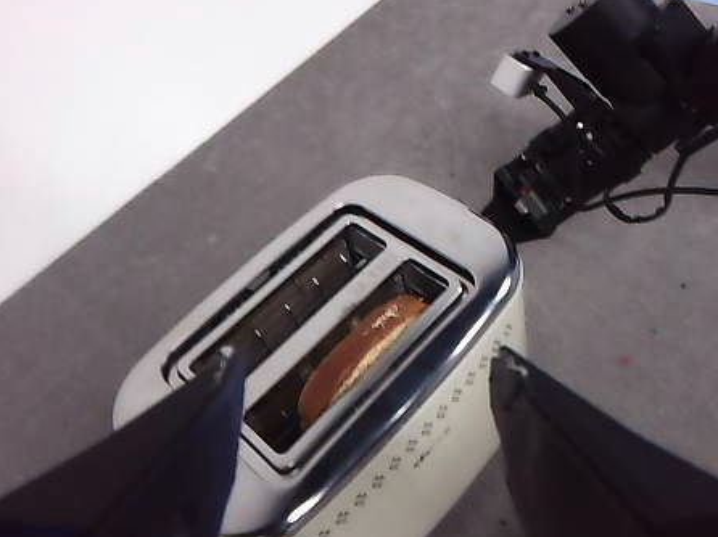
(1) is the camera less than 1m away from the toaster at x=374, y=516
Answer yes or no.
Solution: Yes
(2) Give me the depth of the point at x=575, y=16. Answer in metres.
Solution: 0.497m
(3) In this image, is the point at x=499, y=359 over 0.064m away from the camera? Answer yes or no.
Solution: Yes
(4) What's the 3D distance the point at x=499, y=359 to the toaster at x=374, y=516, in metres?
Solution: 0.321m
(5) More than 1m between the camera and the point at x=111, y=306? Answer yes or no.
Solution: No
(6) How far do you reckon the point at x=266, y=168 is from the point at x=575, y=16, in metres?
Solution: 0.404m
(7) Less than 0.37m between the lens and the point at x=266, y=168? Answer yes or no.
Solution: No
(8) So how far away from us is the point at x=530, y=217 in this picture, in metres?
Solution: 0.616m
